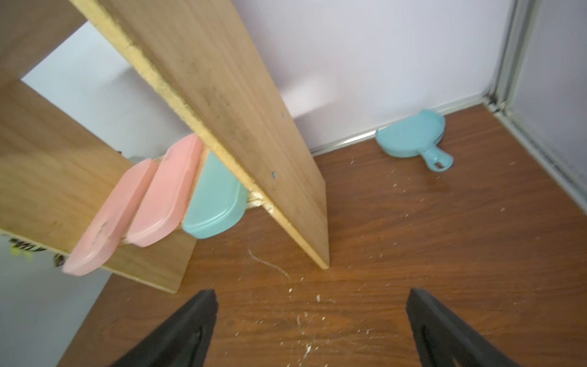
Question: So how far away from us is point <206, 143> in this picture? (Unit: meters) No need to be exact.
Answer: 0.18 meters.

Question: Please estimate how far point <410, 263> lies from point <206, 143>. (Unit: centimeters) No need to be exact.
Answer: 33 centimeters.

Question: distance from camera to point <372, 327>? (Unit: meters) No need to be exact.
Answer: 0.29 meters.

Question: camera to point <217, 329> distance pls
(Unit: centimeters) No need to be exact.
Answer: 42 centimeters.

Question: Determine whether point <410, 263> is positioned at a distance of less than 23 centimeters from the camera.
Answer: No.

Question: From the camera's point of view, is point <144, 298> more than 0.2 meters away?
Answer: Yes.

